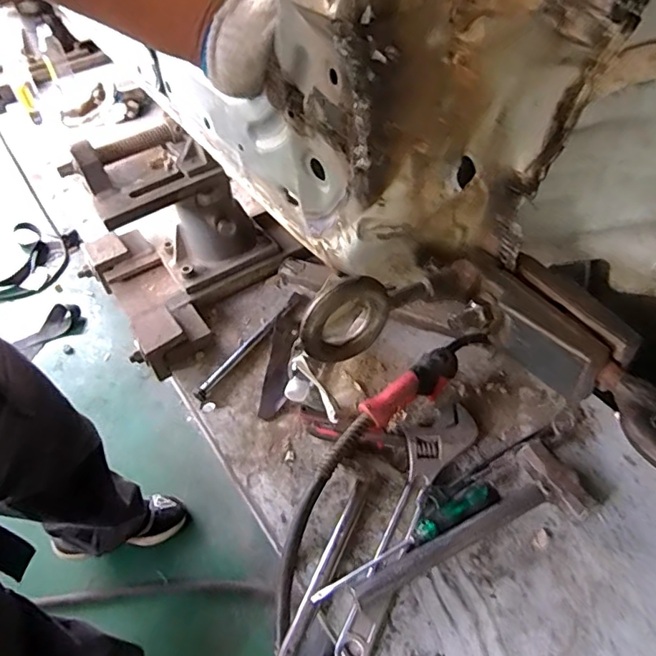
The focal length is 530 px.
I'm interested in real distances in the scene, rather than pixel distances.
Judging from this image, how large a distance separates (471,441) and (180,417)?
955mm

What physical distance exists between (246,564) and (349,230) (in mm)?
961

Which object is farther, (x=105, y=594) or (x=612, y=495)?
(x=105, y=594)

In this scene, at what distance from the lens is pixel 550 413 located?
767mm

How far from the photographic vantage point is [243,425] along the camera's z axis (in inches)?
30.71

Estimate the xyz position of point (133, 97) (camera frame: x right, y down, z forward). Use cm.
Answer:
(-51.9, -61.5, 140.8)

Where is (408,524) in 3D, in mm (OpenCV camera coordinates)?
(101, 247, 663)

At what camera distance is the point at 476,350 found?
2.764ft

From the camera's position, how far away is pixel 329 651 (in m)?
1.049

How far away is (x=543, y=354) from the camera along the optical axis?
1.123 ft

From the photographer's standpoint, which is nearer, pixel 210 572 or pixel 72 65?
pixel 210 572

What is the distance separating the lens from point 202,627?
1.075 m

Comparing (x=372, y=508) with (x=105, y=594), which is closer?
(x=372, y=508)

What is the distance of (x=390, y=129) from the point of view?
32.1 centimetres

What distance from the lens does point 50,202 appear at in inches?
77.76

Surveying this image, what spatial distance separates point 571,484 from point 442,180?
1.552 feet

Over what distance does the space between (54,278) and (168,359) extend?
1.174m

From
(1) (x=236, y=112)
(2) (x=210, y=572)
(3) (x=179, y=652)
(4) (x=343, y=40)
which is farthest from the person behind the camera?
(2) (x=210, y=572)

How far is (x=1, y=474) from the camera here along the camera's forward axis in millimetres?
655

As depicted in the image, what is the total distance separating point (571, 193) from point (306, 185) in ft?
0.710

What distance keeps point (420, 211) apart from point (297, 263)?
59.1 cm

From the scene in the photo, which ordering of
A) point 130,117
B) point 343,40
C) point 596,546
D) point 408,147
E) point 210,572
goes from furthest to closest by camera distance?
point 130,117
point 210,572
point 596,546
point 408,147
point 343,40

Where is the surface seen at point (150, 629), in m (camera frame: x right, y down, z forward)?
(-0.361, 0.615, 1.075)
